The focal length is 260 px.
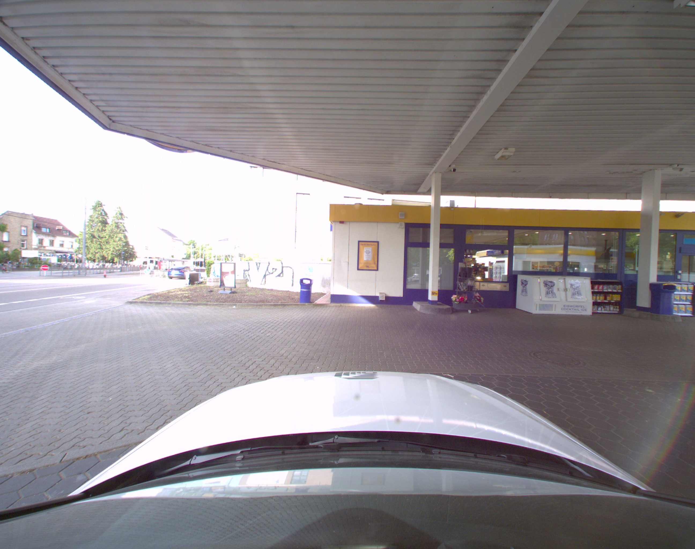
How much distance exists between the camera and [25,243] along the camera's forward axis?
60474 millimetres

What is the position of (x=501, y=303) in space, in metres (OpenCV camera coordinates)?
(5.29, 1.05, 9.23)

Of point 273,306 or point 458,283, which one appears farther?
point 273,306

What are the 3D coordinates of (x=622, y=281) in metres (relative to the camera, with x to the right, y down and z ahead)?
(9.00, 0.30, 8.68)

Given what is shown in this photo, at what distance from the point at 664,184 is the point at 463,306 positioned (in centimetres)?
900

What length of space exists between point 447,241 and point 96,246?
83860 millimetres

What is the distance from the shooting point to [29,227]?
200 ft

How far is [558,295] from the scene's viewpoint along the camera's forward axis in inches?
323

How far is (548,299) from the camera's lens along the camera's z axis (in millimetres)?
8209

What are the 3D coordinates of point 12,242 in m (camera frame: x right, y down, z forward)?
(-75.92, -6.68, 58.06)

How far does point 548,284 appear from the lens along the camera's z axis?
27.0 feet

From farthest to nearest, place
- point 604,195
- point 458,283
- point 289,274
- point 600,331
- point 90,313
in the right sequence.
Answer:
point 289,274, point 604,195, point 90,313, point 458,283, point 600,331

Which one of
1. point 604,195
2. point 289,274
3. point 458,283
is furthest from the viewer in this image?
point 289,274

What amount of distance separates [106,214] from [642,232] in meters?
91.8

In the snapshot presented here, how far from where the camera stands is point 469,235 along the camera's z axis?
10.6 meters

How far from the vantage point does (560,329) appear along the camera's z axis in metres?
6.40

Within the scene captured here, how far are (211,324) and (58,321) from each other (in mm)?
5158

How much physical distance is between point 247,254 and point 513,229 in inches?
1417

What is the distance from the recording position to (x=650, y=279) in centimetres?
818

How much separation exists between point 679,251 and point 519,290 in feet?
18.7

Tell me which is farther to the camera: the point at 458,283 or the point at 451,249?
the point at 451,249

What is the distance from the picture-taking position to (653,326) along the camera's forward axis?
22.7ft

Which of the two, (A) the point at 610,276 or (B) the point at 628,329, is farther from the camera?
(A) the point at 610,276
